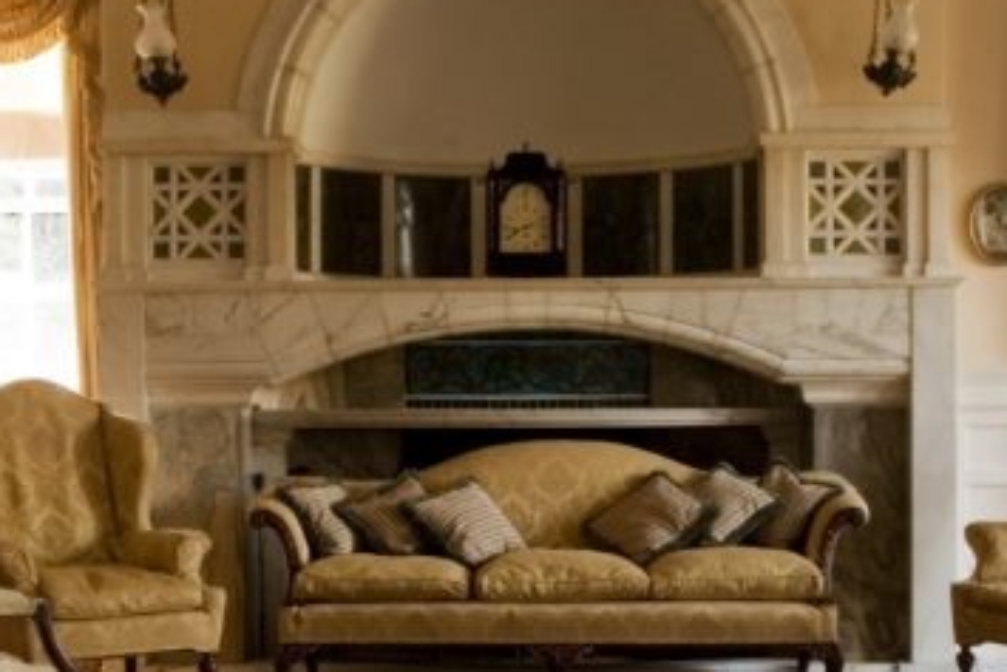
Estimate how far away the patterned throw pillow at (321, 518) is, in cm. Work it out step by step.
Edge pixels: (309, 478), (325, 557)
Physical size: about 31.1 cm
Size in pixels = sqrt((325 - 309)^2 + (557 - 478)^2) = 81 px
Focal length: about 1800 px
Depth = focal length * physical size / size in pixels = 1800 * 31.1 / 81 = 691.1 cm
